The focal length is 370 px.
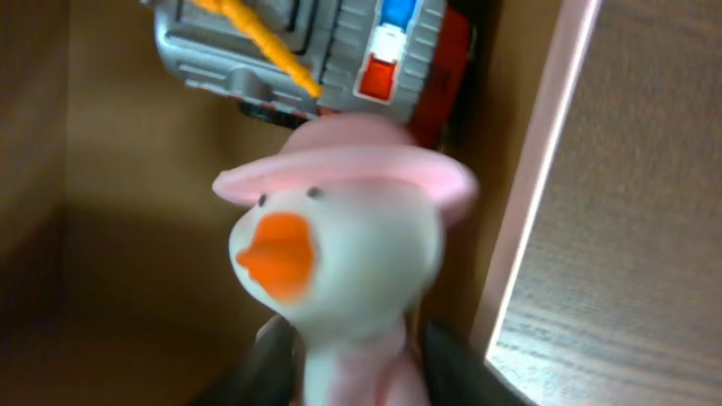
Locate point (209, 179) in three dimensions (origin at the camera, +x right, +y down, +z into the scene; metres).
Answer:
(-0.075, -0.011, 0.184)

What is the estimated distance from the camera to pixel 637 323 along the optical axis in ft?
0.635

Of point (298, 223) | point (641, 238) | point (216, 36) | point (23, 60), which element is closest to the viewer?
point (298, 223)

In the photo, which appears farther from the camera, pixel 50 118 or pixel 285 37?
pixel 50 118

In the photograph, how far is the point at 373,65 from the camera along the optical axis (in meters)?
0.102

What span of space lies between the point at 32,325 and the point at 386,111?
0.691 ft

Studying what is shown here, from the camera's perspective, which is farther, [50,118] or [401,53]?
[50,118]

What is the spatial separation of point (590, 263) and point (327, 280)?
0.553 ft

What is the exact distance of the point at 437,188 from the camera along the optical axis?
0.090m

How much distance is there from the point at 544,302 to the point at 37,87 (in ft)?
0.881

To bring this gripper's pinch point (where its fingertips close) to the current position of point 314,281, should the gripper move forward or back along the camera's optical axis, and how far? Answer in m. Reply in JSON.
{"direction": "back", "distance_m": 0.017}

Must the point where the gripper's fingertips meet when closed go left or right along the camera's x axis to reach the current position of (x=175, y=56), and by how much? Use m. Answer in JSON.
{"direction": "left", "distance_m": 0.053}

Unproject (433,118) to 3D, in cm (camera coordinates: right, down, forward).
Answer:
(2.5, -2.7, 12.0)

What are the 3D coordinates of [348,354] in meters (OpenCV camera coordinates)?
(-0.002, 0.035, 0.084)

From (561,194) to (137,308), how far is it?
0.758 ft

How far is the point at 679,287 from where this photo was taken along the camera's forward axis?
0.621 ft

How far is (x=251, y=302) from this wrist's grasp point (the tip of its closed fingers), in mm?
118

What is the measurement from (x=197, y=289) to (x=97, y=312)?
0.059m

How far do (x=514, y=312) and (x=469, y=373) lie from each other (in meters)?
0.149

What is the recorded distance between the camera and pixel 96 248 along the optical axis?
0.193 m

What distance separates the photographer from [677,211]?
182 millimetres

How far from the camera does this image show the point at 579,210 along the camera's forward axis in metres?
0.183

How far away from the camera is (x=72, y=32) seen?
172mm

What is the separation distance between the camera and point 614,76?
0.170 m

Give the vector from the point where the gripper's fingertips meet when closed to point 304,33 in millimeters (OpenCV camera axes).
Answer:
(-14, -81, 4)

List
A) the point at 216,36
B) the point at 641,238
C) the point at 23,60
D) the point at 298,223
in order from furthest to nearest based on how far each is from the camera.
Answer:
the point at 641,238
the point at 23,60
the point at 216,36
the point at 298,223

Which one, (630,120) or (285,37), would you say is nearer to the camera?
(285,37)
